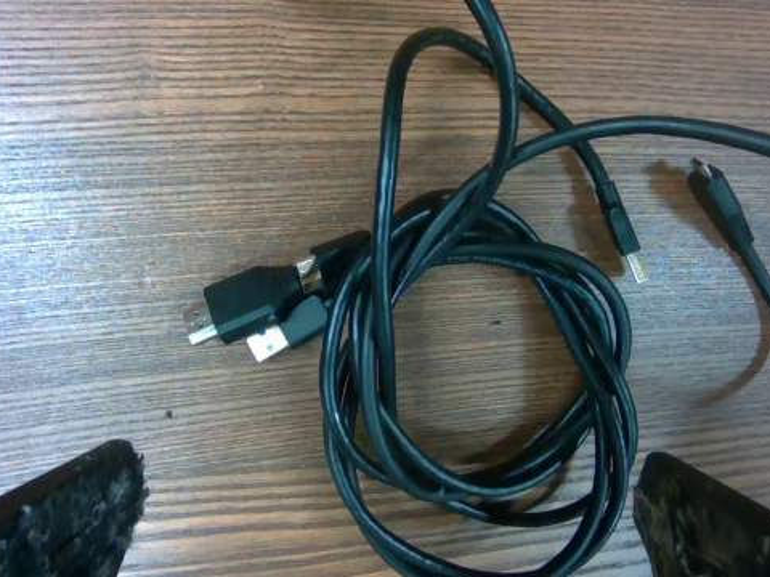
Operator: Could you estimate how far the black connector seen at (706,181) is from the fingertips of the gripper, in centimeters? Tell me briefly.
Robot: Straight-line range from the fingertips to the black connector seen at (706,181): 18.8cm.
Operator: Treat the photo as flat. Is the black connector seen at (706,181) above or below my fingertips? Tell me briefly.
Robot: The black connector seen at (706,181) appears above the fingertips in the photo.
